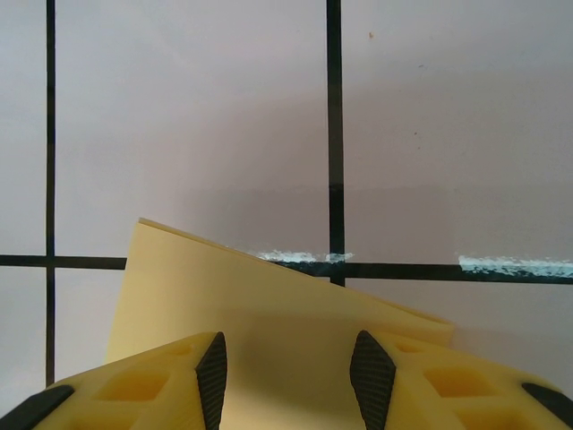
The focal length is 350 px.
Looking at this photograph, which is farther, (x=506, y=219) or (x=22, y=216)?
(x=22, y=216)

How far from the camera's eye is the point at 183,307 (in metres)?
0.106

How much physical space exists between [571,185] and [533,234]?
0.013 metres

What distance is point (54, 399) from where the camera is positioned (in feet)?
0.201

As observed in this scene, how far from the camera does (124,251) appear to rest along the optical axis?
0.371 ft

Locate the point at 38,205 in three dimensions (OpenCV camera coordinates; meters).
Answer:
(-0.087, -0.005, 0.124)

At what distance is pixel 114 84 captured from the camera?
0.115 m

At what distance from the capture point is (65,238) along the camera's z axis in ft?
0.394

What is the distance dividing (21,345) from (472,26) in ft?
0.565

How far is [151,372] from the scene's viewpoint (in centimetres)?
7.1

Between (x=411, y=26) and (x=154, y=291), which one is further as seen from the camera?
(x=154, y=291)

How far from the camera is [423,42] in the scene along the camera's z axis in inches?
3.47

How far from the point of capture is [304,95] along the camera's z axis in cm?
9.7

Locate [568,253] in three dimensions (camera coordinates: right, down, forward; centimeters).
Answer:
(6.4, 0.8, 7.9)

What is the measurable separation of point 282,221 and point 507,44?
2.75 inches

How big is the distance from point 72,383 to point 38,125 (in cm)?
9.9

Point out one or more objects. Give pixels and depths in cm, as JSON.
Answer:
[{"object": "sheet", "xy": [269, 296], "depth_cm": 9.8}]

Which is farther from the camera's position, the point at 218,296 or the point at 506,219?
the point at 218,296
